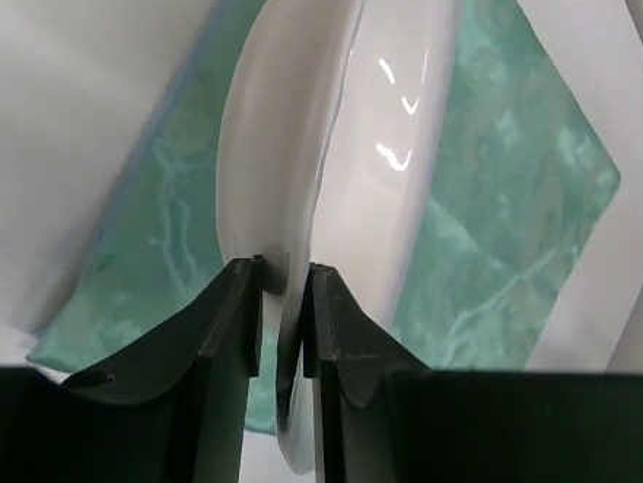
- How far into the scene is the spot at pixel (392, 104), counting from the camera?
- Roughly 9.7 in
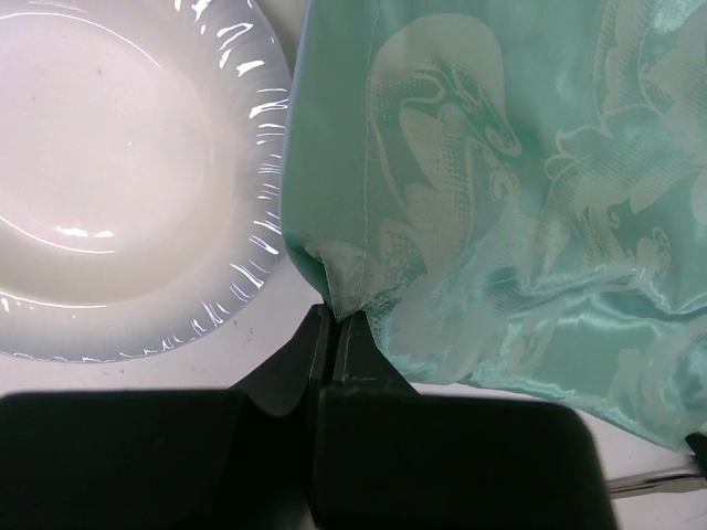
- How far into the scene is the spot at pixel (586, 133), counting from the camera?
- Roughly 9.0 in
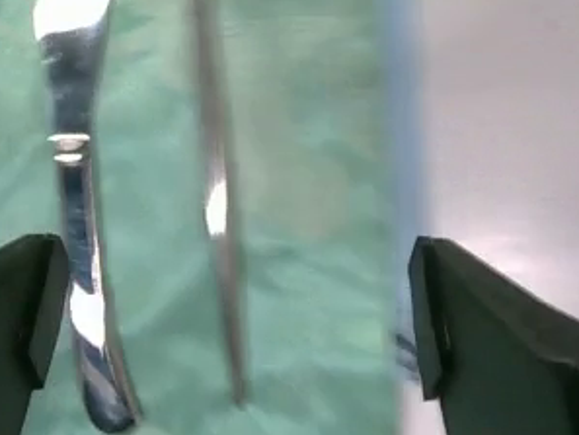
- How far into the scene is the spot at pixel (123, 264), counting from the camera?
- Roughly 10.0 in
